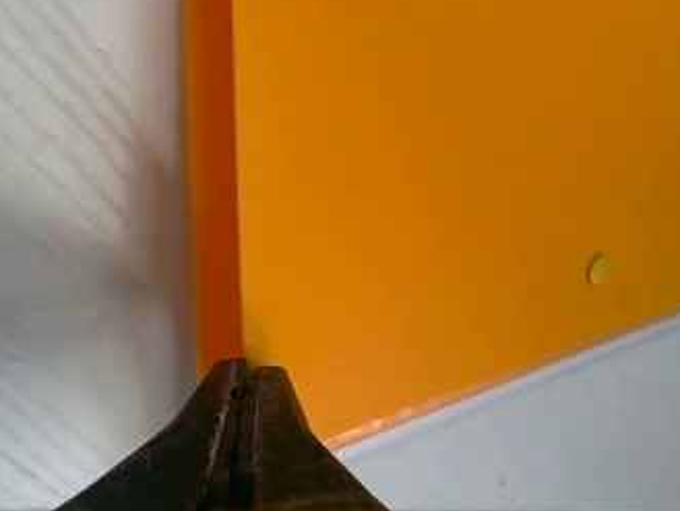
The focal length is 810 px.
[request] What depth would a depth sensor at the camera report for the spot at pixel (660, 358) in millimetres?
[reply] 303
[request] The spot at pixel (412, 172) vs the spot at pixel (271, 408), which is nearer the lens?
[reply] spot at pixel (271, 408)
[request] Which is more close to camera, the spot at pixel (459, 394) or the spot at pixel (232, 346)?
[reply] spot at pixel (232, 346)
[request] Along the viewing direction, how far away is the spot at pixel (350, 133) in millimetres?
[reply] 170
[request] Let me know the depth of the spot at pixel (441, 439). Report lengths in millimetres.
[reply] 238
[request] Distance, the spot at pixel (660, 358) to the spot at pixel (441, 439) in millimetres?
[reply] 110
